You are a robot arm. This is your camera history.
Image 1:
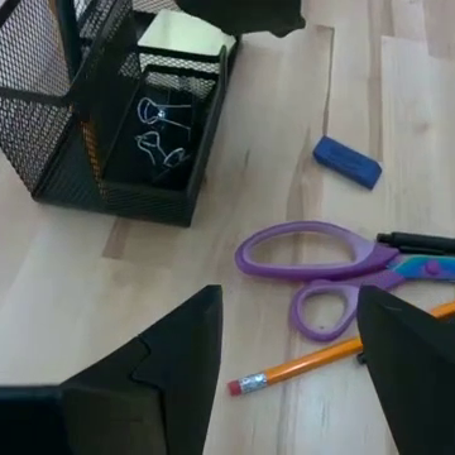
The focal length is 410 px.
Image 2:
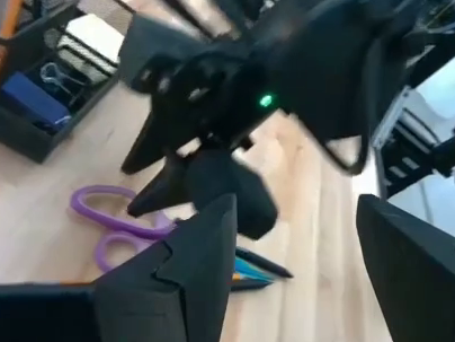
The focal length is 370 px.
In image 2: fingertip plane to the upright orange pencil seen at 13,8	20 cm
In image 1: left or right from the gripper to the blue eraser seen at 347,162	Right
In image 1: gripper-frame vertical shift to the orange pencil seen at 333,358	Down 8 cm
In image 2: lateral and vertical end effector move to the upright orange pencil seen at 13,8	Left 20 cm; up 6 cm
